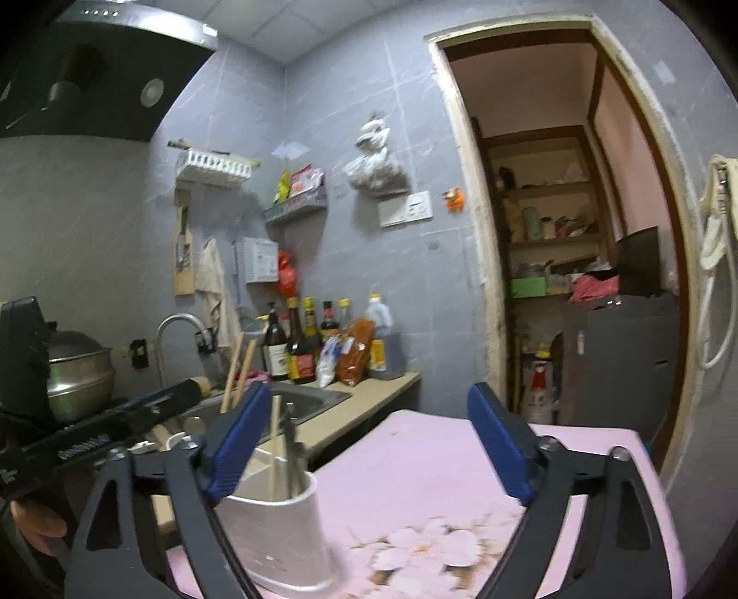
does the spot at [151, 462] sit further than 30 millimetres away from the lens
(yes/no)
Yes
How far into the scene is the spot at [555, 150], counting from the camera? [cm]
About 152.1 centimetres
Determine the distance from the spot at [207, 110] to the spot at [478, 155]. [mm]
About 1001 millimetres
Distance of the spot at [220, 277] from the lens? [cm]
About 81.0 centimetres
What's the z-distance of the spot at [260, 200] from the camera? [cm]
About 101.9 centimetres
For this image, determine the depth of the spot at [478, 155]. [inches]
About 29.1 inches
